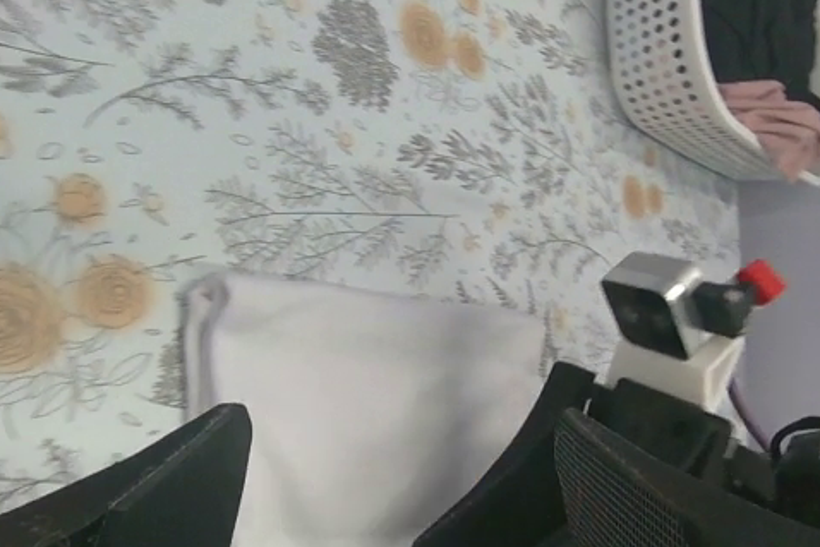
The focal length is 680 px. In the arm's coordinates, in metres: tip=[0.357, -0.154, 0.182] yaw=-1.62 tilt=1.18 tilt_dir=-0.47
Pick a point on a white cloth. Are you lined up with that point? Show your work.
White cloth: at (385, 400)
Spot straight below the gripper: (106, 424)
Offset right in the image ≈ 0.149 m
Offset up in the image ≈ 0.013 m
Image right, in the arm's axes = (cos(yaw), sin(yaw)) = (cos(-1.62), sin(-1.62)) = (-0.049, -0.999)
Image up, in the arm's axes = (-sin(yaw), cos(yaw)) = (0.999, -0.049)
Move = offset right × image right + offset up × image up = 0.149 × (-0.049, -0.999) + 0.013 × (0.999, -0.049) = (0.006, -0.149) m
Goal = tip + move = (0.357, -0.154) + (0.006, -0.149) = (0.363, -0.303) m
Distance to move = √(0.006² + (-0.149)²) = 0.149 m
Lined up (within 0.02 m)? 0.149 ≥ 0.02, so no
